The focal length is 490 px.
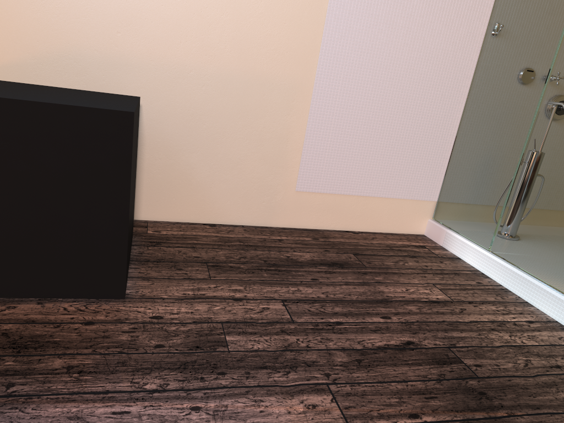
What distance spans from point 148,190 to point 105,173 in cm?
119

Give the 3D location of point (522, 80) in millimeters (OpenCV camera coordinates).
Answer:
(1373, -858, 2787)

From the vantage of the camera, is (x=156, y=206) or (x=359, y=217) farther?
(x=359, y=217)

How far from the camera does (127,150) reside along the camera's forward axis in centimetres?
181

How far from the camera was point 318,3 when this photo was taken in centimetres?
286

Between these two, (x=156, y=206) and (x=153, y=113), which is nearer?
(x=153, y=113)

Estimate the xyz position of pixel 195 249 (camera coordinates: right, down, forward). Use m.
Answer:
(-0.48, 0.10, 2.69)

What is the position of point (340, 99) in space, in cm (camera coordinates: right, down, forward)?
(37, -83, 307)

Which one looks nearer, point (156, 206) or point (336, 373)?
point (336, 373)

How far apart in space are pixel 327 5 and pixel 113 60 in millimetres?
1273

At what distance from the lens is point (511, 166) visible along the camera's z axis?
2.81 m

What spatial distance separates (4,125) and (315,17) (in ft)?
6.19

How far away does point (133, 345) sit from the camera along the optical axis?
1729 millimetres

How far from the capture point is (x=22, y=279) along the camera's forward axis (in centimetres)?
190

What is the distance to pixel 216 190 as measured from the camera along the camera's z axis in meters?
3.09

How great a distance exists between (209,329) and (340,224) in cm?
171

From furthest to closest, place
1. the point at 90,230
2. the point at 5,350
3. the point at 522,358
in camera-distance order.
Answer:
the point at 522,358, the point at 90,230, the point at 5,350

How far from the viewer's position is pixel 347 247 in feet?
10.1

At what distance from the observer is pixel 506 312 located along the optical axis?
2433mm

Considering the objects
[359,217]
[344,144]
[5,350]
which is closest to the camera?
[5,350]

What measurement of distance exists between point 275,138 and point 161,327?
1.59 m

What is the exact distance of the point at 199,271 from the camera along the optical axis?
2.41m

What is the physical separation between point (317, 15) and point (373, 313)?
1.78 m
